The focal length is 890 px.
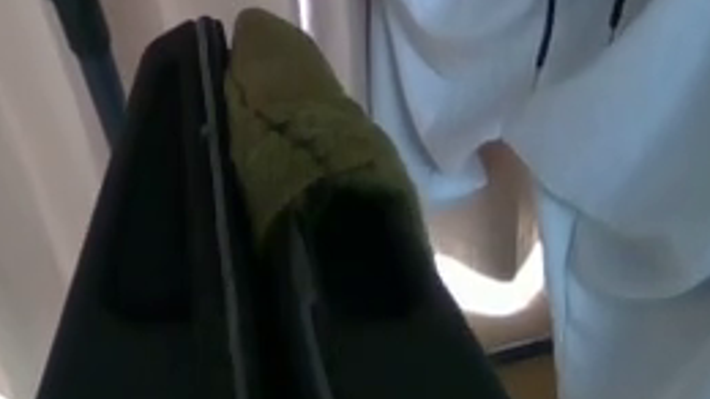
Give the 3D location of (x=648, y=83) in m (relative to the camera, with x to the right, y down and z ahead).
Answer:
(0.156, -0.065, 0.524)

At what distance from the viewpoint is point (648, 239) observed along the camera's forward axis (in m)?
0.654

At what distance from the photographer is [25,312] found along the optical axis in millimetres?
1066

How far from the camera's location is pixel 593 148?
1.979 ft

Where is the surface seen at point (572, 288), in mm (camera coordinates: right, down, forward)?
(179, 73, 832)

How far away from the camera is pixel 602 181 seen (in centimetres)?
62.9

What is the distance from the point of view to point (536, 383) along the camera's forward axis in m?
1.181

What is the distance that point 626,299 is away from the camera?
29.60 inches

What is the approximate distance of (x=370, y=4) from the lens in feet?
2.560

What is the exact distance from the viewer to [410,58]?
0.780 m

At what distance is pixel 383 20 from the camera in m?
0.792

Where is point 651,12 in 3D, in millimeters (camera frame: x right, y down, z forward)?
(146, -96, 481)
